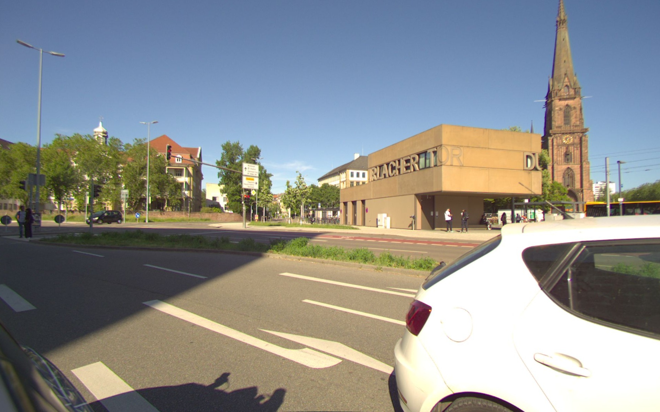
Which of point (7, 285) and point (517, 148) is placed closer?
point (7, 285)

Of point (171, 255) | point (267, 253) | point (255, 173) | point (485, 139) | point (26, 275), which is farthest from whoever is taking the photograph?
point (255, 173)

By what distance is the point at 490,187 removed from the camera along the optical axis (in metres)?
25.3

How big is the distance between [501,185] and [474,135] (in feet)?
13.8

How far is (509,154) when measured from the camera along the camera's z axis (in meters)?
26.0

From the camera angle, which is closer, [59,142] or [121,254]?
[121,254]

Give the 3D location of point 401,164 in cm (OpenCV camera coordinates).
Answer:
(663, -338, 2970)

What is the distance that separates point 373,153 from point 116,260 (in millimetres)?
28069

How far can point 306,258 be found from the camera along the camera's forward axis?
9.71 metres

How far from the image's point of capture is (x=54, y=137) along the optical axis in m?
75.2

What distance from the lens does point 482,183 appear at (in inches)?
991

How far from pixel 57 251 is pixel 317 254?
1041 centimetres

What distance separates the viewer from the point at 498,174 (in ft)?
84.0

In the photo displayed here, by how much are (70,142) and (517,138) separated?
87.4 metres

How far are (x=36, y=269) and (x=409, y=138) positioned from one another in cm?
2532

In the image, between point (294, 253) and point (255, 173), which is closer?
point (294, 253)

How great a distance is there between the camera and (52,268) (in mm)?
9110

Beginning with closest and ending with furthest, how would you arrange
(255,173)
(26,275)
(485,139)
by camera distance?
(26,275), (485,139), (255,173)

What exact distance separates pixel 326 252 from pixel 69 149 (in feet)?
278

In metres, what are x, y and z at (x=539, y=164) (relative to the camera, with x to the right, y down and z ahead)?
(16.75, -3.09, 26.80)

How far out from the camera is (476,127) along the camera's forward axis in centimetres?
2511

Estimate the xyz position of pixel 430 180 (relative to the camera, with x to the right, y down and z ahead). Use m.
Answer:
(7.86, -1.80, 25.47)

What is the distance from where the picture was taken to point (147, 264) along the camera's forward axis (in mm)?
9414
